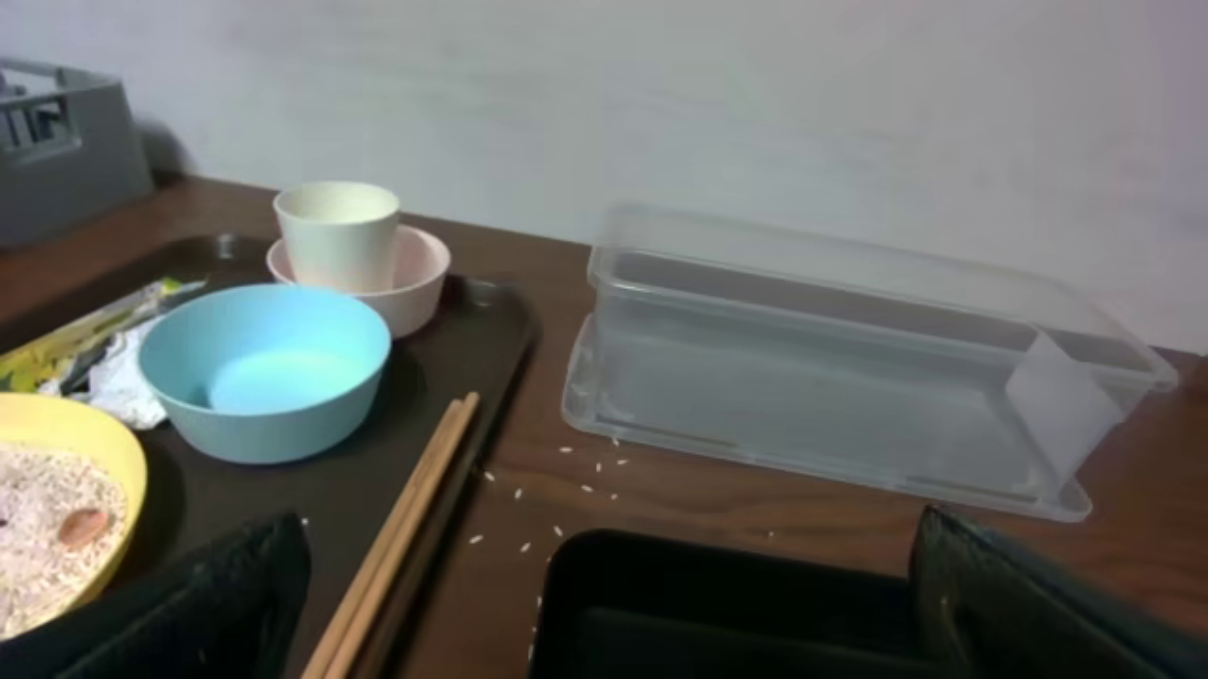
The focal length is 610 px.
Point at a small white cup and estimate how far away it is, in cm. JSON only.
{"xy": [329, 236], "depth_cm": 36.7}
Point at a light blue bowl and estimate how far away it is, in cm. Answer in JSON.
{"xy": [261, 359], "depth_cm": 35.9}
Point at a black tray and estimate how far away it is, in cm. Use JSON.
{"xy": [463, 355], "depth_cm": 41.9}
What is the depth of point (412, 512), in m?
0.291
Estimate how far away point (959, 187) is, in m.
0.550
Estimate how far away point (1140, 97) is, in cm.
49.7
